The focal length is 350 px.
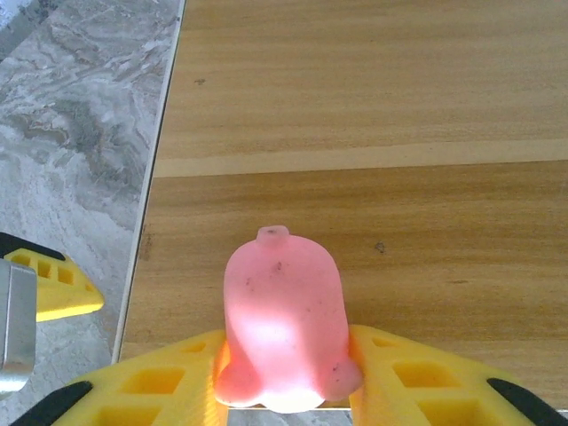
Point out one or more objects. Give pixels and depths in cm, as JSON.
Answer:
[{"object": "grey marbled counter", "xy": [71, 133], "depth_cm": 35.9}]

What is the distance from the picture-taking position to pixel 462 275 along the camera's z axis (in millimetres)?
109

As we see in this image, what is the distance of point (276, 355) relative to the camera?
0.078m

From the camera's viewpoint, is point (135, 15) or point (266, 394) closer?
point (266, 394)

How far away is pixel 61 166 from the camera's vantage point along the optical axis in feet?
1.126

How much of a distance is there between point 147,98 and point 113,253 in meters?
0.173

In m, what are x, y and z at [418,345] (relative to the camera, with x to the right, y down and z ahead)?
(0.030, 0.030, 0.077)

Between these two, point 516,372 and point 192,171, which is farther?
point 192,171

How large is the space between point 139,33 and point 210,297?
1.374ft

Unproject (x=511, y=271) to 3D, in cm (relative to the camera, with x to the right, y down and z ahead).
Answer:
(7.1, 1.8, 10.8)

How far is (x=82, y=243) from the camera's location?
0.306 meters

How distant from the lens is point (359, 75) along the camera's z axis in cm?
14.7

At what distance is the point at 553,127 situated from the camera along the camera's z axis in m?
0.128

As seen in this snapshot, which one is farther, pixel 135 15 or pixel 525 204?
pixel 135 15

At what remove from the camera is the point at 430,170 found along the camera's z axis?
12.5 centimetres

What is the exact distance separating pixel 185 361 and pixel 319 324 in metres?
0.031

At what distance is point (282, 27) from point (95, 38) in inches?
14.42

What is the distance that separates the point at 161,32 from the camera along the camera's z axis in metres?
0.413
